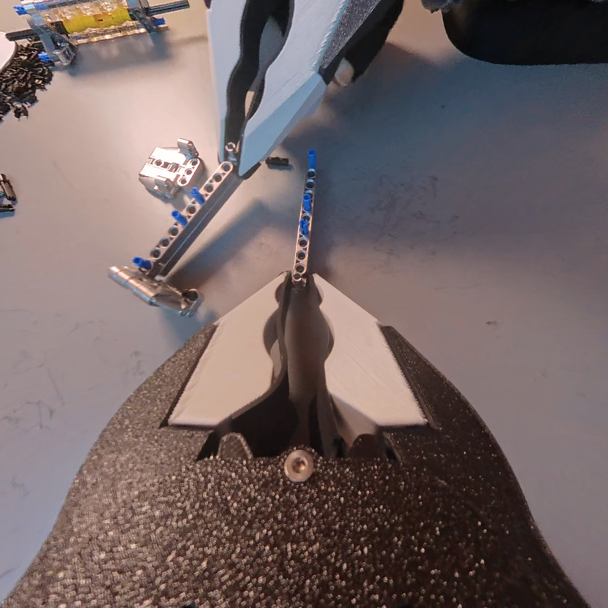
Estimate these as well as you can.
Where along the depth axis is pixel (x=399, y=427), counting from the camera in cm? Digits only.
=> 6.4
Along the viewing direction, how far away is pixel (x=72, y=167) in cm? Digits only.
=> 18.9
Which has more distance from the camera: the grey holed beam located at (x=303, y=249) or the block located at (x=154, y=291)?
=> grey holed beam
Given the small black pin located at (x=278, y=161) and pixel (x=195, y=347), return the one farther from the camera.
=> small black pin located at (x=278, y=161)
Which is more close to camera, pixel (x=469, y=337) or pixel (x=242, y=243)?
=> pixel (x=469, y=337)
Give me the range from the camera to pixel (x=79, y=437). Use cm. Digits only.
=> 13.8
